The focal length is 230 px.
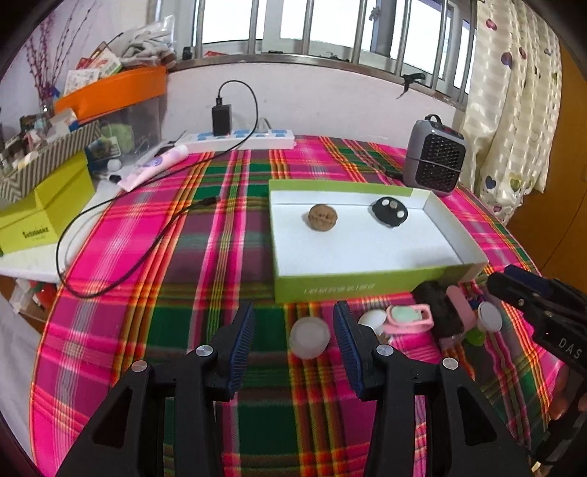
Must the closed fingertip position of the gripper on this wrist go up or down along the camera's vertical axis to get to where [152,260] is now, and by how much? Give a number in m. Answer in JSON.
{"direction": "up", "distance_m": 0.024}

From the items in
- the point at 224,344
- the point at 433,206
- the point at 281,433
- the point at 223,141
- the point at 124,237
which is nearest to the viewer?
the point at 224,344

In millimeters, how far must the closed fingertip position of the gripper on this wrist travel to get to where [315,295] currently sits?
47

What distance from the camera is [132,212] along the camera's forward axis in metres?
0.252

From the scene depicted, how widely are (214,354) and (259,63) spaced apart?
0.614m

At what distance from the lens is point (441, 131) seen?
0.274 metres

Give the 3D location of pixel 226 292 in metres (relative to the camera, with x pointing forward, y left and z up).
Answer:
(0.183, 0.056, -0.037)

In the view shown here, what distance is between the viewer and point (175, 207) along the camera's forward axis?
264mm

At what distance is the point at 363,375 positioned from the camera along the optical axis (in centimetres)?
6.6

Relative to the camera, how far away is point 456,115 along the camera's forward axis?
51.6 centimetres

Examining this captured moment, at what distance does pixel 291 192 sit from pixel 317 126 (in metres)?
0.403

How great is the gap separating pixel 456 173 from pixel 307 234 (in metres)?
0.311

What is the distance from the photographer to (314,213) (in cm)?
23.4

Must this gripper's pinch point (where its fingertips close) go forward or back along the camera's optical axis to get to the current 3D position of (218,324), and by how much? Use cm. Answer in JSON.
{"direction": "forward", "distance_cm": 3.1}

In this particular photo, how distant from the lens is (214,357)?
0.073 metres

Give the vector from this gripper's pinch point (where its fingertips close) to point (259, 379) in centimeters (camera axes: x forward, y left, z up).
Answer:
(0.4, 2.3, -5.4)

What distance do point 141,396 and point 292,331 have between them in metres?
0.110

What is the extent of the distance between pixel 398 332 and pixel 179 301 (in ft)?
0.605

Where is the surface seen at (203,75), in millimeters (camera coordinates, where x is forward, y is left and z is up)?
(418, 229, 444)

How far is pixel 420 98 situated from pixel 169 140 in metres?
0.737

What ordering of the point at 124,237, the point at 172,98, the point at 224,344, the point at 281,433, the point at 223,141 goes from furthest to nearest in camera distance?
the point at 172,98
the point at 223,141
the point at 124,237
the point at 281,433
the point at 224,344

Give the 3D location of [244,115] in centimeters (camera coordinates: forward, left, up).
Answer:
(51.4, 13.0, 35.7)

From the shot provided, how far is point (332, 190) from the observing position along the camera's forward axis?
10.75 inches

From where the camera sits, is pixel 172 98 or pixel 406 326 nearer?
pixel 406 326

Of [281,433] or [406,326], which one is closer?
[281,433]

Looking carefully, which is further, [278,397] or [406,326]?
[406,326]

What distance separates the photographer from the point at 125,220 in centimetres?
23.8
